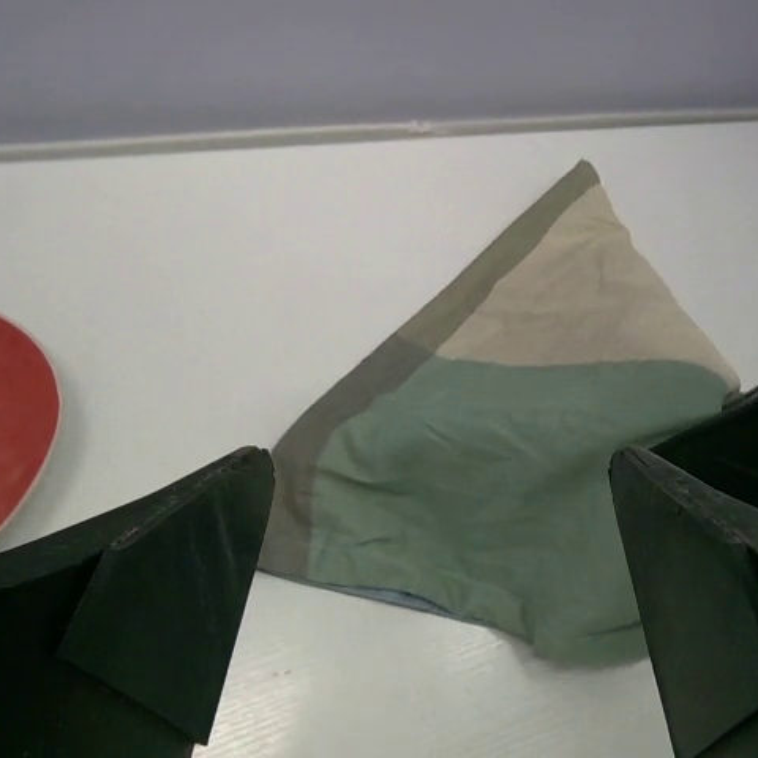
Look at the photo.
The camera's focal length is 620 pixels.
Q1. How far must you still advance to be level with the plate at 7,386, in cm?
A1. roughly 17 cm

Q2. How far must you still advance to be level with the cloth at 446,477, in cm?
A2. roughly 14 cm

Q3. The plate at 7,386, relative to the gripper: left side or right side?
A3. left

